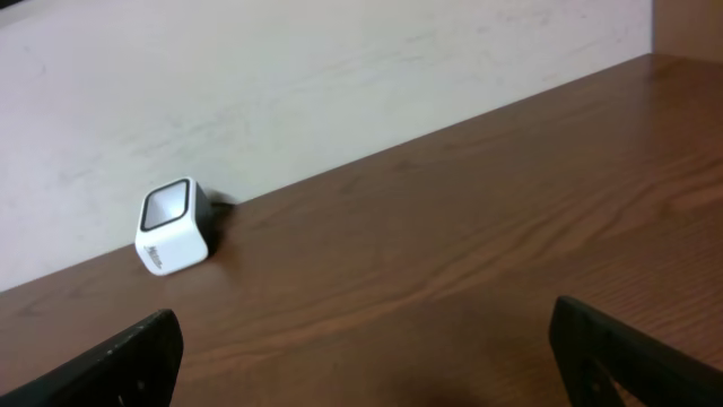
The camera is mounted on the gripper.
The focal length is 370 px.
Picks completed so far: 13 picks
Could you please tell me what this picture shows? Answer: It shows a small white, rounded cube-like object with a dark-rimmed square face, sitting on a brown wooden surface near a pale wall, with two dark gripper fingers at the bottom corners.
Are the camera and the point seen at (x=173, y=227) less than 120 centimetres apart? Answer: yep
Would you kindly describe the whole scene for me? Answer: A brown surface with visible wood grain fills much of the view, with a pale wall running along behind it at a slant. A small white object with rounded edges sits on the left near the wall, and most of the surface is empty. Two black gripper fingers reach in from the lower corners.
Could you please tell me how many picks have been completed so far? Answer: So far, 13 picks have been completed.
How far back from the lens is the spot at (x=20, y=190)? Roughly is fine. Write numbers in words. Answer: fifty-eight centimetres
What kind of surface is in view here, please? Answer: A brown wood-grain surface.
